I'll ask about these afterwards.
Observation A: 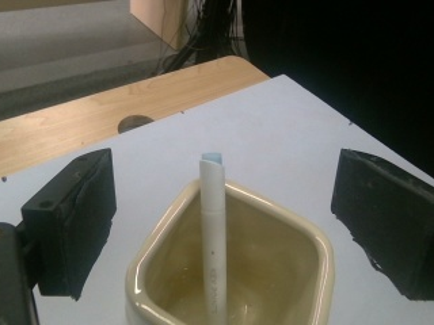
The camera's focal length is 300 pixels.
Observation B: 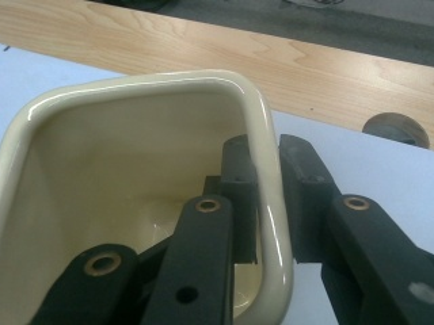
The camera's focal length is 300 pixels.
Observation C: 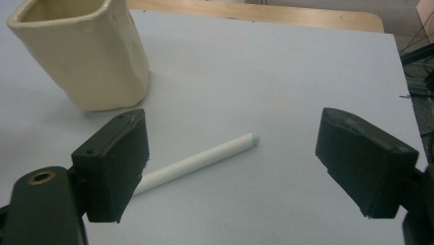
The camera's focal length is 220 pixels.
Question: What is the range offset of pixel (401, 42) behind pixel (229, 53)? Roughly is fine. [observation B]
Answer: 883 millimetres.

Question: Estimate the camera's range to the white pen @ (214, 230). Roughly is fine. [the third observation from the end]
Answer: 151 millimetres.

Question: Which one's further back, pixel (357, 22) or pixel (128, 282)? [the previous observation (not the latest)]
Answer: Pixel (357, 22).

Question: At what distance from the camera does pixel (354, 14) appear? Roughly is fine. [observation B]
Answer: 1282 millimetres.

